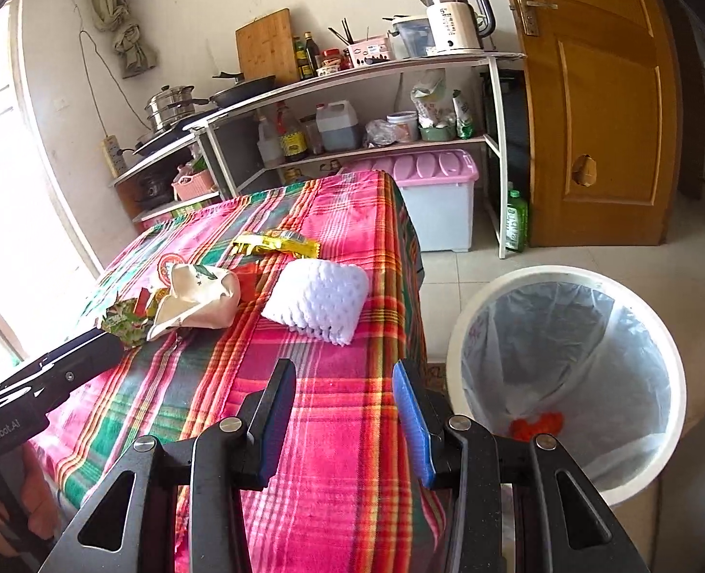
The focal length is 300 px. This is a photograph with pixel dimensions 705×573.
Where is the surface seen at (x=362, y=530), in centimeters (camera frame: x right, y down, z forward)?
(0.6, 11.5, 10.5)

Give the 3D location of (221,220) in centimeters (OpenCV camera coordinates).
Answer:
(-23.2, -11.9, 48.7)

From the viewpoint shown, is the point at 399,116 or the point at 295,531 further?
the point at 399,116

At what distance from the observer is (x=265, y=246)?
0.31 m

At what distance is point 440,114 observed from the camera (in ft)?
3.20

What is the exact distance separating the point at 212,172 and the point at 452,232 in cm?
94.4

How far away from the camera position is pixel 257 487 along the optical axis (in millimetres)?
61

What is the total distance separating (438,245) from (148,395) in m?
1.06

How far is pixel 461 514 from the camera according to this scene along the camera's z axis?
1.77 inches

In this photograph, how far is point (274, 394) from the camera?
0.300 feet

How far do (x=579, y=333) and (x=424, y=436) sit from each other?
1.054 ft

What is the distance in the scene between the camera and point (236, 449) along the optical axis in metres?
0.07

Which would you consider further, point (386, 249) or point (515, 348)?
point (515, 348)

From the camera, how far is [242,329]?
0.24 meters

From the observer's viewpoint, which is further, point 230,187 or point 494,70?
point 230,187

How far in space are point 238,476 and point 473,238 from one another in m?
1.23

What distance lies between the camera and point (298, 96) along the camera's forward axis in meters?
1.13

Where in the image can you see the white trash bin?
(671,394)
